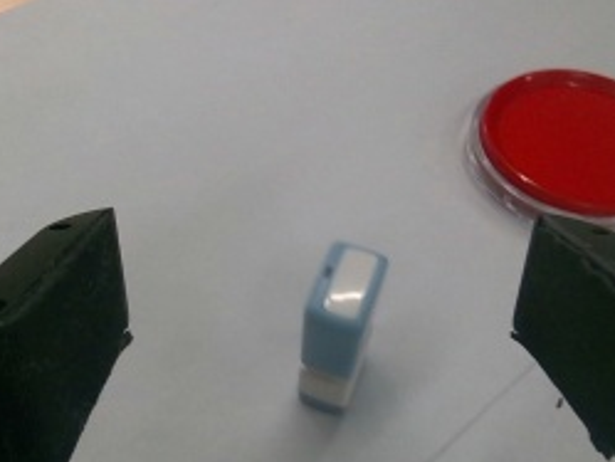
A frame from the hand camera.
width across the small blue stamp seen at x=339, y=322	1.5 centimetres
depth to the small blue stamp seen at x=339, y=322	12.0 centimetres
